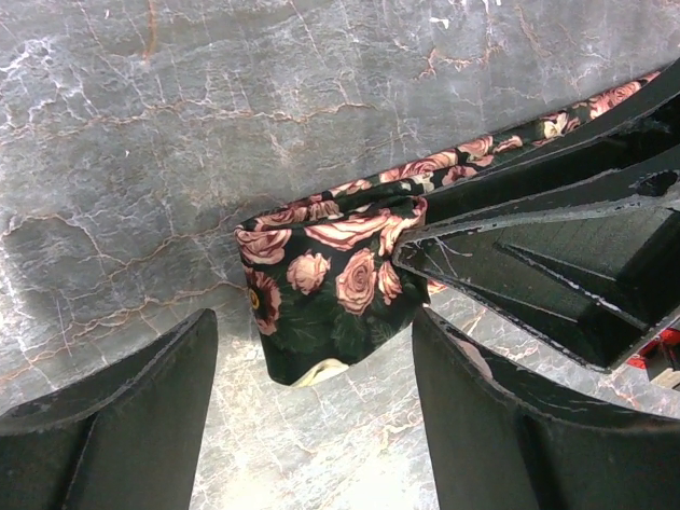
Is the cloth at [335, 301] left or right of the gripper, and by how much in cm? Just the number. Positive means right.

0.7

